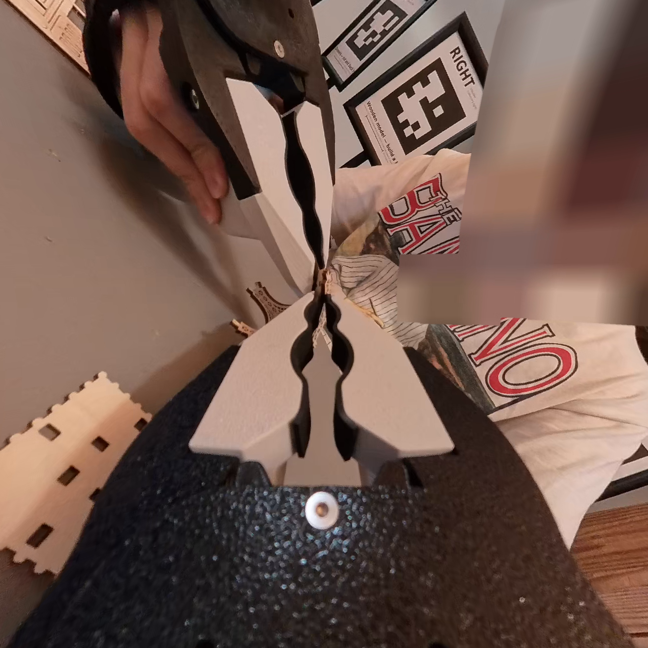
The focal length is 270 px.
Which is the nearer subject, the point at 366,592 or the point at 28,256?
the point at 366,592

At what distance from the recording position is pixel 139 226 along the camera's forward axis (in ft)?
0.483

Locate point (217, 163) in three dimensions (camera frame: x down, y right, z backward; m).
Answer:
(-0.077, -0.051, -0.131)

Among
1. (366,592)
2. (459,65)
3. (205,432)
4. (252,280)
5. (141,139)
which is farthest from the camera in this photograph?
(459,65)

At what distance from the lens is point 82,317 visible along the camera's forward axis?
0.338 feet

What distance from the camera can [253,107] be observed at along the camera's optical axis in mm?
113

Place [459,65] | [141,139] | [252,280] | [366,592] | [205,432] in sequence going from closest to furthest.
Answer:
[366,592], [205,432], [141,139], [252,280], [459,65]

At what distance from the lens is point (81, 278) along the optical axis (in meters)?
0.109

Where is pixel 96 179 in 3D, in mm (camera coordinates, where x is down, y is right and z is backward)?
(-72, -114, -136)

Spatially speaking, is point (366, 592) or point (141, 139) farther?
point (141, 139)

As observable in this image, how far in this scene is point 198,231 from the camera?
0.193 metres

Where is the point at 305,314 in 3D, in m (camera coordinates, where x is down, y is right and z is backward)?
(-0.004, -0.008, -0.115)

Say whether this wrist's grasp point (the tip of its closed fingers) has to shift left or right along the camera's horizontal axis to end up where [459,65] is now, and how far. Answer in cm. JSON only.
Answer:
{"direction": "right", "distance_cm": 31.3}

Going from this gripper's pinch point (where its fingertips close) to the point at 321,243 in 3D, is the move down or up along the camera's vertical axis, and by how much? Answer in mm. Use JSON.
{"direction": "up", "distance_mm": 30}

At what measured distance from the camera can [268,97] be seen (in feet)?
0.458

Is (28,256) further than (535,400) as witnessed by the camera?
No

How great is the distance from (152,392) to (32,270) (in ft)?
0.193

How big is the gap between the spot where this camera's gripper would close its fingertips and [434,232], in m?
0.296

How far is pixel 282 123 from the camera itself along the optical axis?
4.92 inches

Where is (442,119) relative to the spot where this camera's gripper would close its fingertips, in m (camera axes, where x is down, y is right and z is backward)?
(-0.478, 0.286, -0.504)

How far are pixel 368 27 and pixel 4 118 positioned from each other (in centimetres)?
108.8

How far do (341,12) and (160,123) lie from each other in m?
2.029

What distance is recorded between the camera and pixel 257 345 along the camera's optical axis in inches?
3.81

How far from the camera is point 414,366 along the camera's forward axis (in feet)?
0.290

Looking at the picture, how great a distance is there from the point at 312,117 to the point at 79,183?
0.382ft

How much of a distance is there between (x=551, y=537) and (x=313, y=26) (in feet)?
0.693

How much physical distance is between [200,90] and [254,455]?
0.396ft
